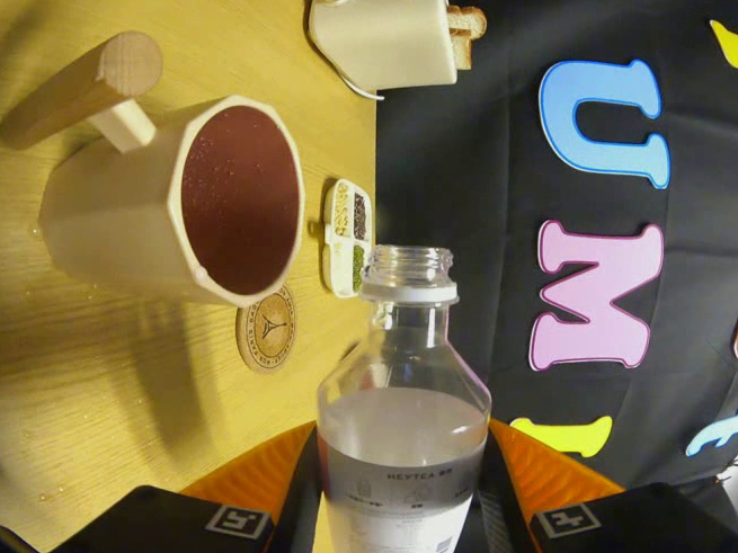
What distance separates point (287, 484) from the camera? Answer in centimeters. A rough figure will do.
It's roughly 9 cm from the lens.

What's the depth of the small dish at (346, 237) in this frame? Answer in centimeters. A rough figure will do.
The camera is 44 cm from the small dish at (346, 237).

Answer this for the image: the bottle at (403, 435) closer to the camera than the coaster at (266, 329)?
yes

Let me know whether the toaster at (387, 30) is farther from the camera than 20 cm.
yes

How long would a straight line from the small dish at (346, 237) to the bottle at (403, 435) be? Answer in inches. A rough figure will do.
Straight line: 14 in.

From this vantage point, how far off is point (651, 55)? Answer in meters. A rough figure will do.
Point (651, 55) sits about 0.50 m away.

